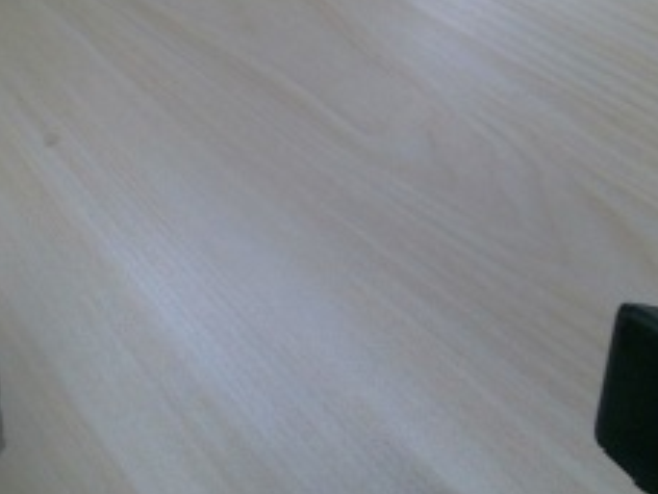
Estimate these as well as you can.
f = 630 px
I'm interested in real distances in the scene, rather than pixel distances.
Prompt: Please compute the straight-line distance between point 85,385 and point 15,434. Reply in plain English.
Response: The vector from point 85,385 to point 15,434 has a length of 0.022 meters.

Prompt: Which is nearer to the camera, would you say: point 333,200 or point 569,59? Reply in plain English.
Response: For point 333,200 versus point 569,59, closer to the camera is point 333,200.

Prompt: Which is farther away in this picture, point 15,434 or point 613,128? Reply in plain English.
Response: Between point 613,128 and point 15,434, the one that lies farther from the camera is point 613,128.

Prompt: So how far away from us is point 85,385 in this picture? Reply in plain English.
Response: Seen from the camera, point 85,385 lies at a depth of 0.161 meters.

